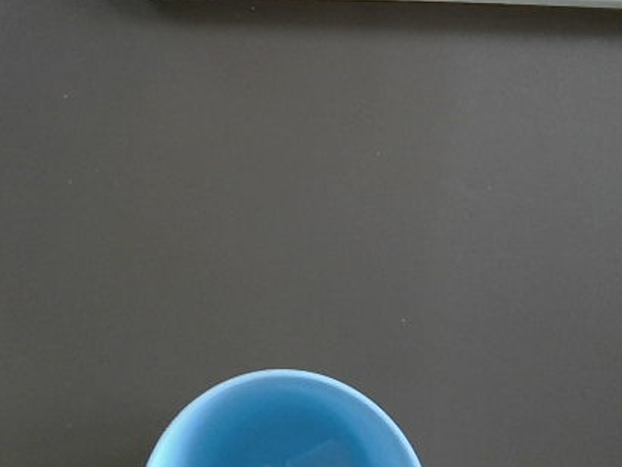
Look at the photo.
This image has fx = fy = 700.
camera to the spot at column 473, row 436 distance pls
26.6 centimeters

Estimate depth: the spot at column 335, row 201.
28.8 centimeters

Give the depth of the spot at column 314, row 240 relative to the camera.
28.4 centimeters

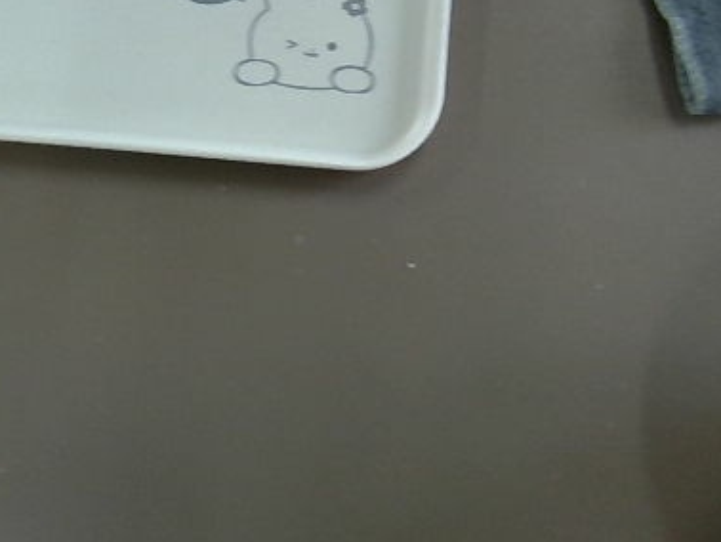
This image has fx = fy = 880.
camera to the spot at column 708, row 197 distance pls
35.6 centimeters

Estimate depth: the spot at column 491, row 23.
37.2 centimeters

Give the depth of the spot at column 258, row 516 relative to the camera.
35.0 centimeters

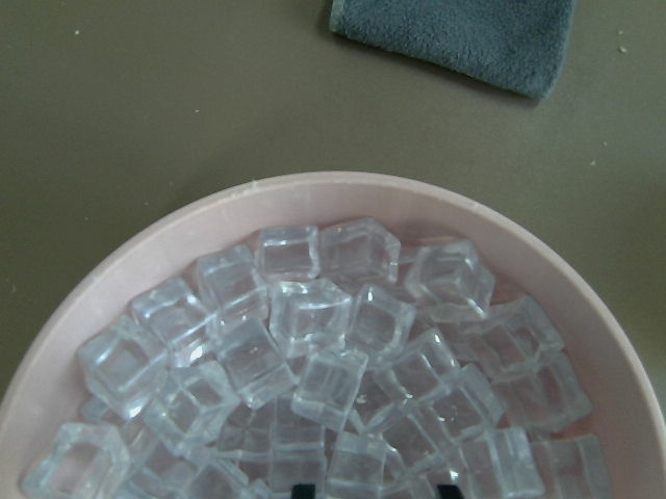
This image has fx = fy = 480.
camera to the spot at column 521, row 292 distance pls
17.0 centimeters

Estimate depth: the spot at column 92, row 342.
15.3 centimeters

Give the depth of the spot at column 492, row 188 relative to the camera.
25.2 centimeters

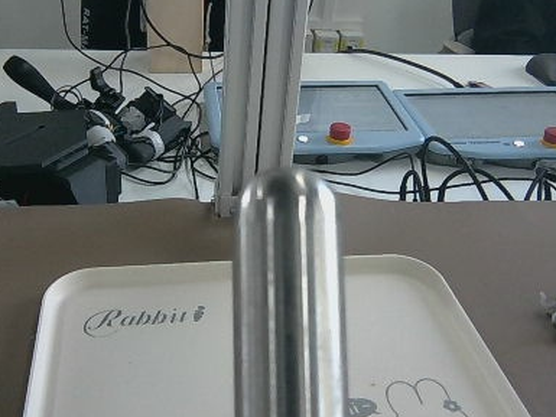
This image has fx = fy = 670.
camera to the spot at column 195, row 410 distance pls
42.6 centimeters

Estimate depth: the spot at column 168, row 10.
110.6 centimeters

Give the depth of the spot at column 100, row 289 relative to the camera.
51.1 centimeters

